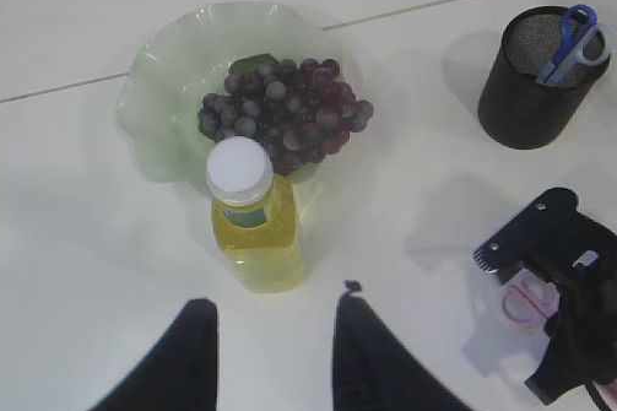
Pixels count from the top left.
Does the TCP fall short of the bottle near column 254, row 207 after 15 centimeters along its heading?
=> yes
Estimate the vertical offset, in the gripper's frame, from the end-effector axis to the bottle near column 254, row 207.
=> down by 7.9 centimeters
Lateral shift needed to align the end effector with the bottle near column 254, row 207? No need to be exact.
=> left by 1 centimeter
